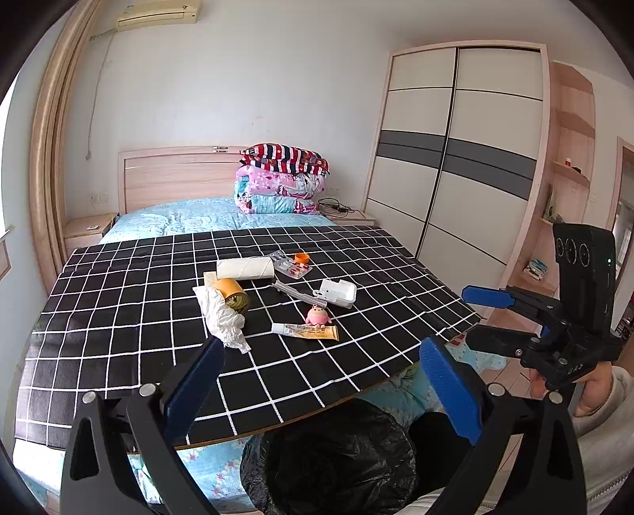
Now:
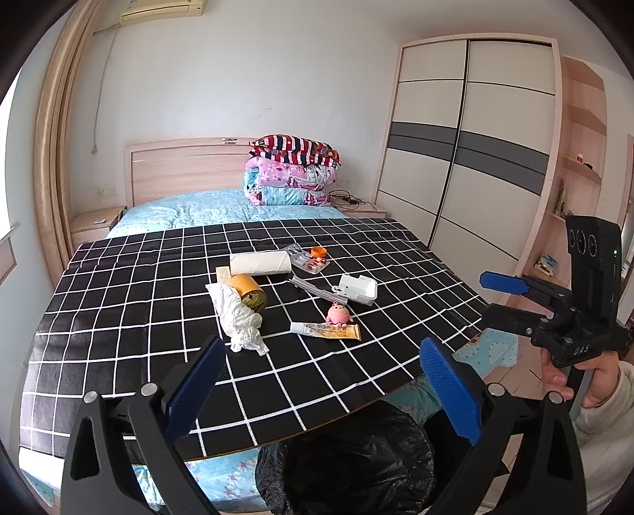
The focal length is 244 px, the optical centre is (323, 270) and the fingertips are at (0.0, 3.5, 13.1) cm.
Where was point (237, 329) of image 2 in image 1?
[221, 328]
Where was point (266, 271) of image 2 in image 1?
[251, 276]
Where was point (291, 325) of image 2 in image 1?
[272, 326]
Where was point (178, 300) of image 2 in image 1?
[167, 303]
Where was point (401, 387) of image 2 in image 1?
[377, 385]
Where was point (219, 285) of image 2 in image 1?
[205, 288]
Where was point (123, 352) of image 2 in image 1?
[115, 349]
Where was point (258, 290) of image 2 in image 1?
[242, 293]
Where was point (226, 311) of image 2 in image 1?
[211, 312]
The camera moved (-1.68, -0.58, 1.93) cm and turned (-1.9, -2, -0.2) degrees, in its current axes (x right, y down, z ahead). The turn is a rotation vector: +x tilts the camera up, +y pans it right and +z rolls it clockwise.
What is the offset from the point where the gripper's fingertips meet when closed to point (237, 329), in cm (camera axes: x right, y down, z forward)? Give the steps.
Same point in image 1: (221, 328)
Lens distortion: too large to triangulate
Depth by eye ≈ 26.0 cm
Right of the camera ≈ -9.8 cm
Down from the camera ≈ 6.7 cm
Offset = (right, down, depth) − fingertips = (-9.8, 6.7, 26.0) − (0.0, 3.5, 13.1) = (-9.8, 3.2, 12.9) cm
Between the fingers? no
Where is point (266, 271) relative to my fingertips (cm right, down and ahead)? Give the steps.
Same point in image 1: (251, 276)
Lens distortion: small
Without the rotation = (251, 276) rotated by (1.9, 2, 0.2) degrees = (260, 268)
Disparity in x = 260 − 266 = -6 px, too small to triangulate
Depth by eye ≈ 37.9 cm
Right of the camera = (x − centre x) × depth ÷ focal length = (266 − 323) × 37.9 ÷ 244 = -8.9 cm
Down from the camera = (y − centre y) × depth ÷ focal length = (271 − 270) × 37.9 ÷ 244 = 0.2 cm
Offset = (right, down, depth) − fingertips = (-8.9, 0.2, 37.9) − (0.0, 3.5, 13.1) = (-8.9, -3.3, 24.8) cm
Between the fingers? no
